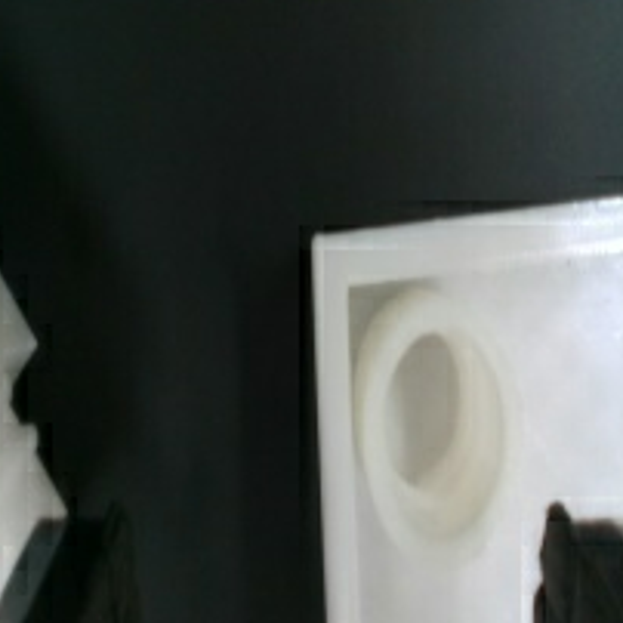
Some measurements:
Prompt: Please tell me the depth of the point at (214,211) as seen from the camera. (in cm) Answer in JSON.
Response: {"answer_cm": 13.1}

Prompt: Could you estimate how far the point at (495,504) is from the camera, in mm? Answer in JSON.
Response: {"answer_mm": 116}

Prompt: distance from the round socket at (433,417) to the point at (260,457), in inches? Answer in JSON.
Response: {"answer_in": 1.9}

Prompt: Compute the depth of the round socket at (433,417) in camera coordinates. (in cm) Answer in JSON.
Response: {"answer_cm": 13.2}

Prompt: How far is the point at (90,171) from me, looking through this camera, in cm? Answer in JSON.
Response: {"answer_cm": 13.0}

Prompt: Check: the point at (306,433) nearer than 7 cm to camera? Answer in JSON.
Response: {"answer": false}

